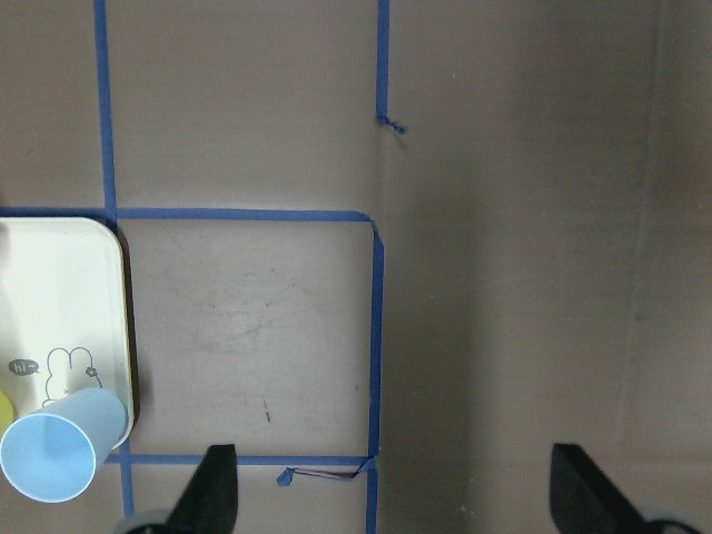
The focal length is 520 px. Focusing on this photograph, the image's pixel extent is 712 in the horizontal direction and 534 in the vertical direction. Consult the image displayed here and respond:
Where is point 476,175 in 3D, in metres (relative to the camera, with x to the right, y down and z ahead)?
(0.105, -0.084, 0.461)

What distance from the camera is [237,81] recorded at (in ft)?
1.462

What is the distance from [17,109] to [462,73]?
1.271ft

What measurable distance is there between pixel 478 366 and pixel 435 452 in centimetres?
9.5

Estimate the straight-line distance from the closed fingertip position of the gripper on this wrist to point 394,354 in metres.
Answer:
0.327

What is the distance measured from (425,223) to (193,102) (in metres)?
0.229

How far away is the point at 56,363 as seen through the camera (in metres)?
0.483

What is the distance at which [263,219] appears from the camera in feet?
1.523

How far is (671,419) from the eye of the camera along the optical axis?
50.1cm

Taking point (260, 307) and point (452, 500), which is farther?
point (452, 500)

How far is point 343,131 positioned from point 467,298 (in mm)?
189

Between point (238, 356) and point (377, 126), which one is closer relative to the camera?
point (377, 126)

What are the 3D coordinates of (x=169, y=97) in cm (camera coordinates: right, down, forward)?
(-16.4, -14.9, 44.7)

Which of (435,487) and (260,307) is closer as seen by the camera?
(260,307)

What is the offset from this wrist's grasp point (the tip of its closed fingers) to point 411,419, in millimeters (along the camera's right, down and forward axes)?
(38, 88, 337)

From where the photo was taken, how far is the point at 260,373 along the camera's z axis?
0.487 metres

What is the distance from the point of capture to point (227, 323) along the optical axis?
1.573ft

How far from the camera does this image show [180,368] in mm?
486

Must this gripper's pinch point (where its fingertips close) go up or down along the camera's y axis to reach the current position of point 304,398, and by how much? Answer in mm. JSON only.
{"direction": "down", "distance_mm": 66}

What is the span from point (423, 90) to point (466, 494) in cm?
38.7

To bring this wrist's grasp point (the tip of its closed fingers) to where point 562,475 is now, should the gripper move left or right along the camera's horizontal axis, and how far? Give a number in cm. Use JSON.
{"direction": "right", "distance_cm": 4.2}

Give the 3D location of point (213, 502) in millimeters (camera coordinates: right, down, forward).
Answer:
(-34, 54, 120)

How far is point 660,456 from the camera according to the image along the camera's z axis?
50.7 centimetres

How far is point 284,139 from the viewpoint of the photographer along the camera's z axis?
1.488ft

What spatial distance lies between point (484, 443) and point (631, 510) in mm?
412
